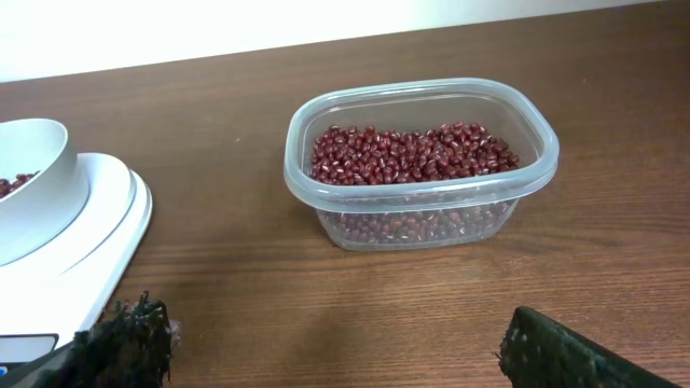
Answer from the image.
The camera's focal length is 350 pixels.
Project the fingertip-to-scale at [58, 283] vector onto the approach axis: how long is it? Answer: around 10.8 cm
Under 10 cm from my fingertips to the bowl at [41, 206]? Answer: no
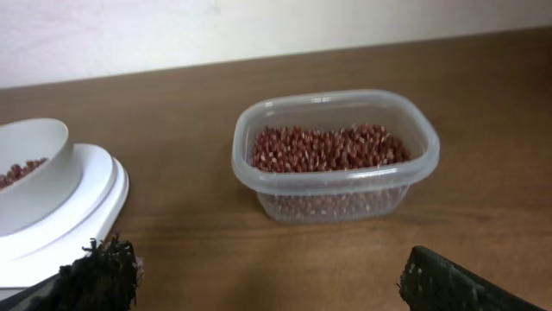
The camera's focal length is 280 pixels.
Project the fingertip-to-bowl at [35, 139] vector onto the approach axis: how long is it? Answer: around 19.4 cm
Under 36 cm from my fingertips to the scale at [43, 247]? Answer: yes
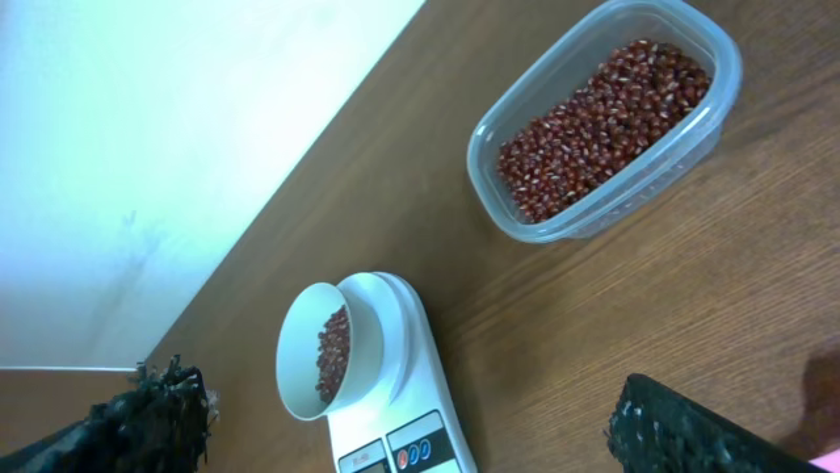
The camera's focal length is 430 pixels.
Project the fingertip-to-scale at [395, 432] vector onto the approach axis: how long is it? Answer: around 19.5 cm
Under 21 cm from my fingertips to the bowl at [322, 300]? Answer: no
